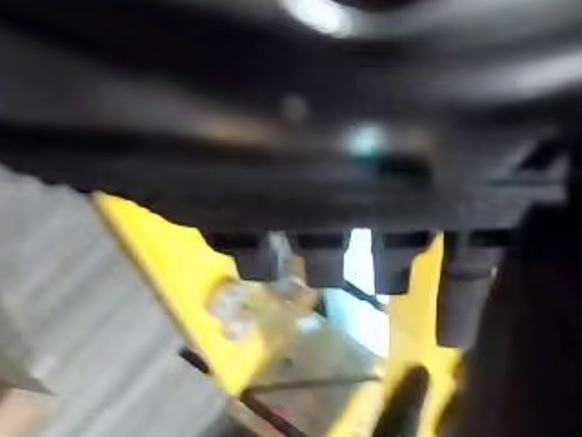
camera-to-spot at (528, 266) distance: 0.053 meters
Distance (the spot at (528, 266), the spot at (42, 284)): 1.238 meters
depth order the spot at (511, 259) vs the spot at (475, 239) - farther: the spot at (475, 239)
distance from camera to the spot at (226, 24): 0.048 meters
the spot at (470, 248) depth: 0.098 meters
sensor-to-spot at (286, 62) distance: 0.049 meters
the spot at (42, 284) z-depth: 1.168 meters
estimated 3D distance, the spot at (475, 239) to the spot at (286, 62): 0.060 meters
